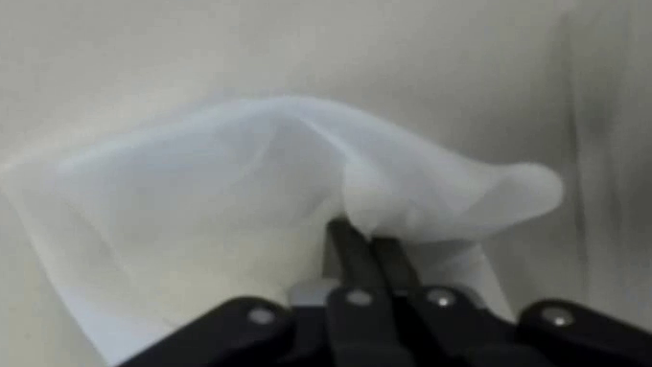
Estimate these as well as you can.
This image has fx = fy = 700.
Q: How far does the camera sit from the napkin at pixel column 184, row 225?
A: Roughly 16.7 cm.
Q: Answer this for the image: pixel column 368, row 339 closer to the camera than pixel column 57, row 63?
A: Yep
Q: Under 32 cm from the camera, pixel column 115, row 105?
A: Yep
Q: Please estimate how far pixel column 57, row 63 lies from the napkin at pixel column 184, row 225.
A: About 4.8 cm, straight-line.
Q: How far is pixel column 78, row 343 from where the picture was taken?
A: About 16.6 cm from the camera.
Q: What's the depth to pixel column 295, row 101?
A: It's about 16.2 cm away.
